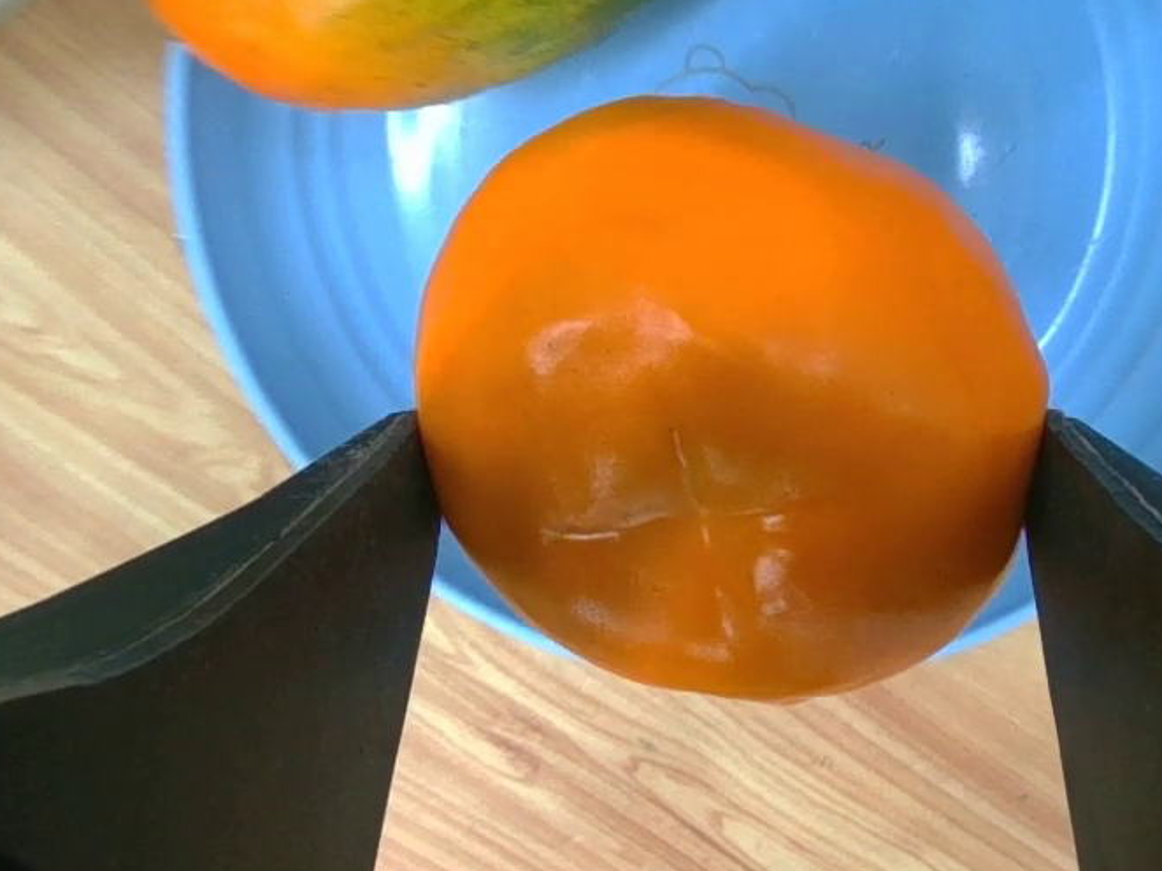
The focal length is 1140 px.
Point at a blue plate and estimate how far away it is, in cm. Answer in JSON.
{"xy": [1024, 4], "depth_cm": 20.7}
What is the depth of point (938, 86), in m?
0.212
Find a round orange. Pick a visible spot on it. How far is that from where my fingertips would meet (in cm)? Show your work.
Where the fingertips would meet: pixel (719, 444), depth ≈ 14.9 cm
Round orange: pixel (734, 385), depth ≈ 11.9 cm
Forward = object depth - fingertip depth = 11.9 - 14.9 = -3.0 cm
Right of the fingertips ≈ 0.2 cm
Down from the fingertips ≈ -1.0 cm
Straight-line distance = sqrt(forward^2 + right^2 + down^2) = sqrt((-3.0)^2 + 0.2^2 + (-1.0)^2) = 3.2 cm
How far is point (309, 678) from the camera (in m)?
0.103
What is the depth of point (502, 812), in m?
0.272
